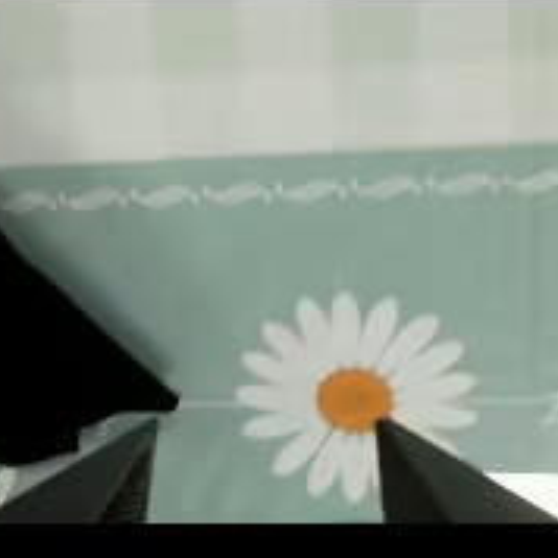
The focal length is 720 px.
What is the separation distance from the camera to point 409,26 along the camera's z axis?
33.3cm

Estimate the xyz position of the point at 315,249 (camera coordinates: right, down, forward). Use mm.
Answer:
(18, -15, 357)

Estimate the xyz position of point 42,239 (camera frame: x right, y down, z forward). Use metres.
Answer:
(-0.120, -0.020, 0.361)

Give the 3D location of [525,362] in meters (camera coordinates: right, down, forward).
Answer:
(0.125, 0.042, 0.367)

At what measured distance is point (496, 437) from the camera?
1.239 feet

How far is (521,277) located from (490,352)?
0.041 meters

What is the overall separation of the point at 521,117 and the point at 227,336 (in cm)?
17.7

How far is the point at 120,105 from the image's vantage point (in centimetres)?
34.3

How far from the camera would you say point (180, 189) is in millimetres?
352

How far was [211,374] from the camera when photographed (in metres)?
0.375

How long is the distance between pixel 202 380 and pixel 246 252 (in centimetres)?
7.3

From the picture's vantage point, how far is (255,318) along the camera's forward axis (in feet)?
1.201

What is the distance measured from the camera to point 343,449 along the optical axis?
0.383 m

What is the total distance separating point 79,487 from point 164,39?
0.812 ft

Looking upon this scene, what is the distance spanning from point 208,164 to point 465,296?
0.142 m

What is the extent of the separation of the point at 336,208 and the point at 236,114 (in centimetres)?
6.6

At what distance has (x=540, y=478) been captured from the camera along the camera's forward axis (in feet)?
1.264

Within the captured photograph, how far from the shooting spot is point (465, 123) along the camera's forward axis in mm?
341
